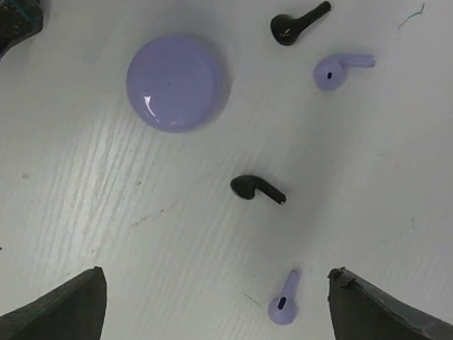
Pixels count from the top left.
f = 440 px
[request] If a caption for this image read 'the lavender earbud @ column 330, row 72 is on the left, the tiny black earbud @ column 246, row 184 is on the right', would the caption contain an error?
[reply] Yes.
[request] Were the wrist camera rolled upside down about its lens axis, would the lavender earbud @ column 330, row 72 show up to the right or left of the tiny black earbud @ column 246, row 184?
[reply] Left.
